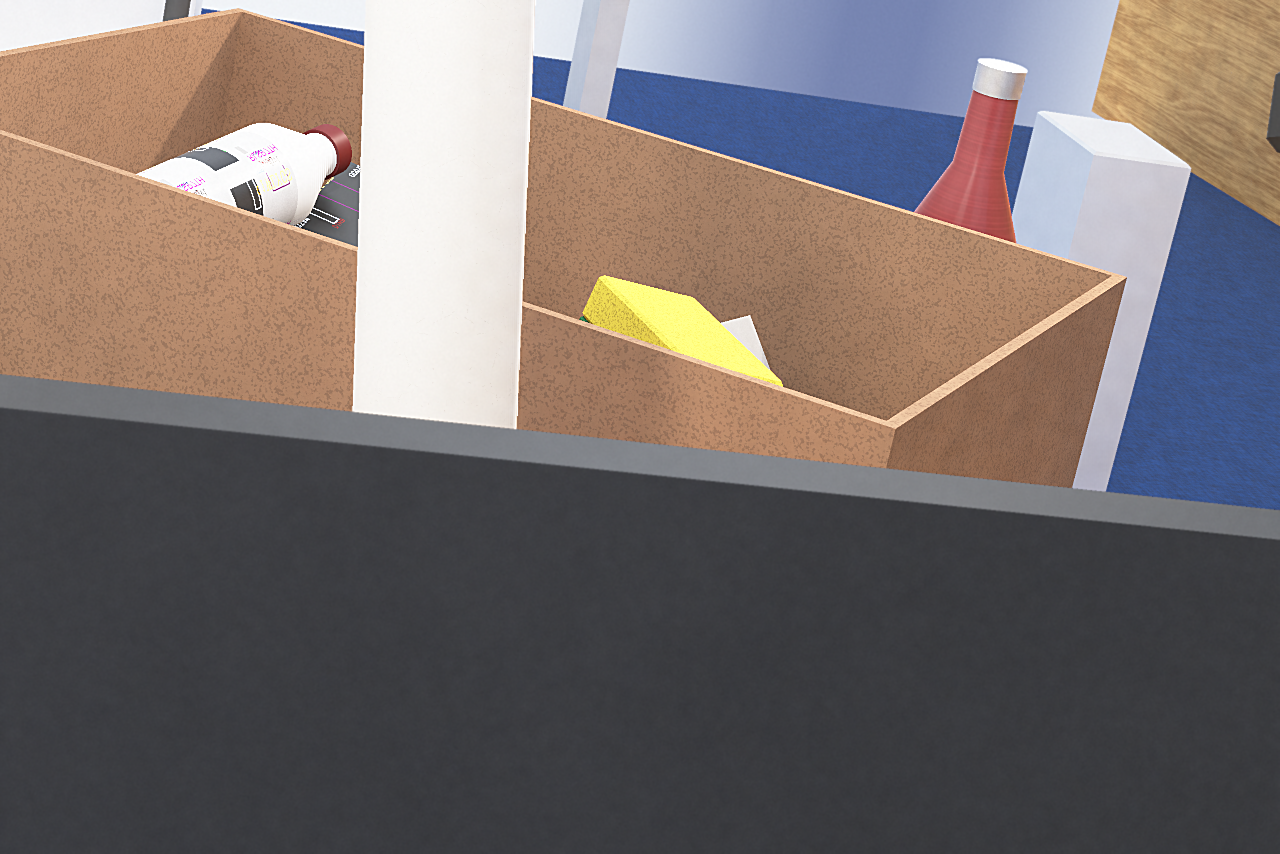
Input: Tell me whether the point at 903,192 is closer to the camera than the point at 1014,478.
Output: No.
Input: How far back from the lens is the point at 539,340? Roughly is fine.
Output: From the viewpoint of this photo, the point at 539,340 is 1.5m away.
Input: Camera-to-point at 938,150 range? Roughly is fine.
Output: The depth of the point at 938,150 is 6.3m.
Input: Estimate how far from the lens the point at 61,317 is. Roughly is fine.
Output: The camera sees the point at 61,317 at a depth of 1.6m.
